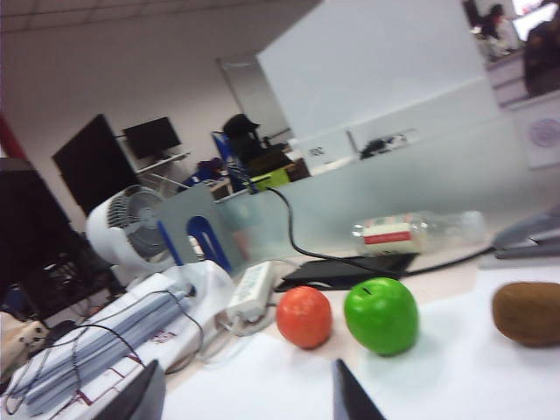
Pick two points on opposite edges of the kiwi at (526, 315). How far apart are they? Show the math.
Physical size ≈ 5.6 cm
Opposite edges: (526, 282), (526, 345)
Size in the image = 345 - 282 = 63 px
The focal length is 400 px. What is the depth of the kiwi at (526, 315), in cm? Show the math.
Distance = focal length · physical size / size in the image = 400 · 5.6 / 63 = 35.6 cm
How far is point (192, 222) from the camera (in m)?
0.95
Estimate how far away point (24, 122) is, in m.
3.51
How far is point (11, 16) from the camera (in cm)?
338.6
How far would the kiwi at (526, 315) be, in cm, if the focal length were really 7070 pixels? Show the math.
Distance = focal length · physical size / size in the image = 7070 · 5.6 / 63 = 628.4 cm
